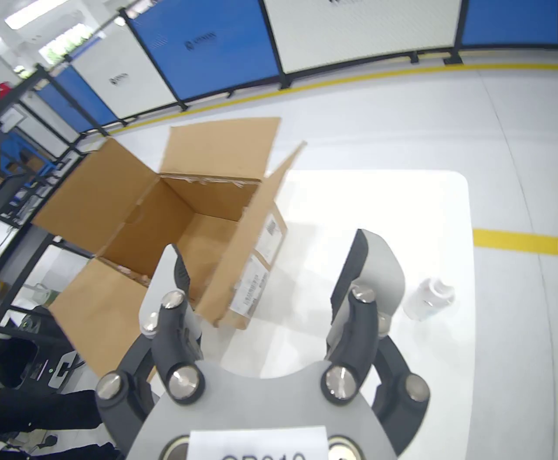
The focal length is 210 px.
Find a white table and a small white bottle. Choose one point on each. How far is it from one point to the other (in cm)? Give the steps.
White table: at (392, 205), depth ≈ 43.3 cm
Small white bottle: at (430, 299), depth ≈ 25.4 cm
Gap across the image ≈ 14.8 cm
Depth gap = 43.3 - 25.4 = 17.9 cm
Distance = sqrt(gap across the image^2 + depth gap^2) = sqrt(14.8^2 + 17.9^2) = 23.2 cm
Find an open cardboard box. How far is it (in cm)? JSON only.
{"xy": [210, 196], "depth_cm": 48.5}
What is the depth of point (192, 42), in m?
2.059
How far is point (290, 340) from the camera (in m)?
0.370
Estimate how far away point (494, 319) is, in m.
0.741
